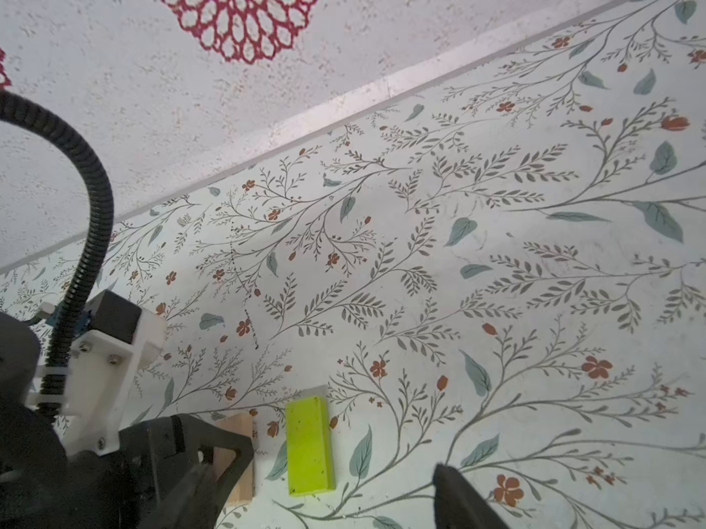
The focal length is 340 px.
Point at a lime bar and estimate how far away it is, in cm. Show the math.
Position in the image: (306, 413)
Opposite edges: (286, 448), (331, 444)
Size in pixels = √((331 − 286)² + (448 − 444)²) = 45 px
Actual size ≈ 3.3 cm
Distance from the camera = focal length × actual size ÷ size in pixels = 340 × 3.3 ÷ 45 = 24.9 cm
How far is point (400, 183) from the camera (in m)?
0.341
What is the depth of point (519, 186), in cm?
29.0
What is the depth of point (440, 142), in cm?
34.6
